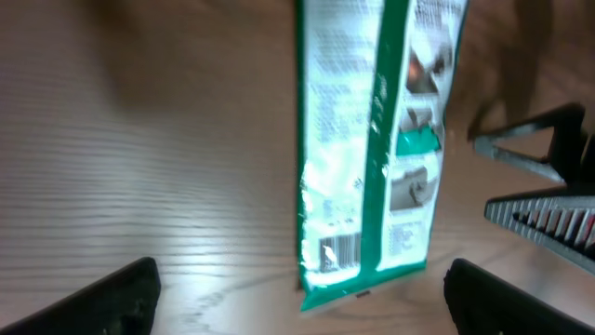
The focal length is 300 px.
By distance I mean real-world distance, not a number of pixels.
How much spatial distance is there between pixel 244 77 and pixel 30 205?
0.14 metres

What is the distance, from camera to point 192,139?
0.19 metres

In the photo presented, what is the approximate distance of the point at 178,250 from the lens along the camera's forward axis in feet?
0.68

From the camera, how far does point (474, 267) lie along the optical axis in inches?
3.12

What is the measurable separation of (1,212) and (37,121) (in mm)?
54

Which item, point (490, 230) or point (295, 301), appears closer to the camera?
point (295, 301)

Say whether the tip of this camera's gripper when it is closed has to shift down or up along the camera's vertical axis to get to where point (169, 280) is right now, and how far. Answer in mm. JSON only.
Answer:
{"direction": "down", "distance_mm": 45}

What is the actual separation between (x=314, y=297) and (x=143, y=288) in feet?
0.66

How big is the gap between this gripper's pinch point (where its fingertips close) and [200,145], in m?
0.12

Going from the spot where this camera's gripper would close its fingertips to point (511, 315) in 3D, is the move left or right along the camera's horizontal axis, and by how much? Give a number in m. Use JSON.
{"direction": "right", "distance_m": 0.045}

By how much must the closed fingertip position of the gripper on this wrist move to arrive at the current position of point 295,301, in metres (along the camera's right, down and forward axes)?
(-0.003, 0.083, 0.169)

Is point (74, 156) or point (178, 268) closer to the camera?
point (74, 156)

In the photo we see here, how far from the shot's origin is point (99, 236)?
183mm

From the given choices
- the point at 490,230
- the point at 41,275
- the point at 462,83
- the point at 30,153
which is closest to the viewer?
the point at 30,153

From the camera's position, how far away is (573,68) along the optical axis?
31.8 cm

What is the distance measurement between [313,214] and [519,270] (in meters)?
0.36

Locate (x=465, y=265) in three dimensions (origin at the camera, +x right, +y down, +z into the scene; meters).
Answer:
(0.045, 0.026, 0.081)

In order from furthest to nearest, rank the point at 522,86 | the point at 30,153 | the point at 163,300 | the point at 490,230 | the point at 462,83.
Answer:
1. the point at 490,230
2. the point at 522,86
3. the point at 462,83
4. the point at 163,300
5. the point at 30,153

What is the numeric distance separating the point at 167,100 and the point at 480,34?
25.2 cm

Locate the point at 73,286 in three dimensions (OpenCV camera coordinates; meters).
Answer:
(-0.141, 0.073, 0.186)

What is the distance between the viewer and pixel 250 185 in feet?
0.70

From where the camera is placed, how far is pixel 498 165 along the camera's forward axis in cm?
31.9

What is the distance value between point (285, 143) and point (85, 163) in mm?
120

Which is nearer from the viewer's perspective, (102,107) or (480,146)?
(102,107)

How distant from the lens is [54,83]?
0.15 meters

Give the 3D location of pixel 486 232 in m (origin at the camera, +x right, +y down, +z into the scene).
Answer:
(0.219, 0.075, 0.351)

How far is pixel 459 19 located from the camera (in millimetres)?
229
